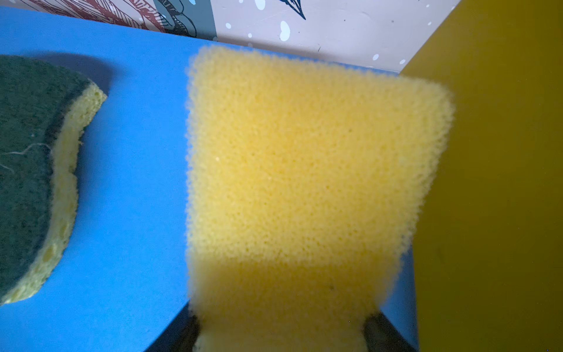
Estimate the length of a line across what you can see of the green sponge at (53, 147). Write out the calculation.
Actual size ≈ 10.0 cm
Opposite edges: (53, 65), (53, 268)
Apparent size = 268 − 65 = 203 px
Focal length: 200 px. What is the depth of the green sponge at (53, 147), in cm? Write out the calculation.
Depth = focal length × actual size / apparent size = 200 × 10.0 / 203 = 9.9 cm
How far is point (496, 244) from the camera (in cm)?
7.7
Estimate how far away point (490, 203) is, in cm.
8.1
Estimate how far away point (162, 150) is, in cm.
12.3
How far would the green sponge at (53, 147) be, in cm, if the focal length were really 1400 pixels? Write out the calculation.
Depth = focal length × actual size / apparent size = 1400 × 10.0 / 203 = 69.0 cm
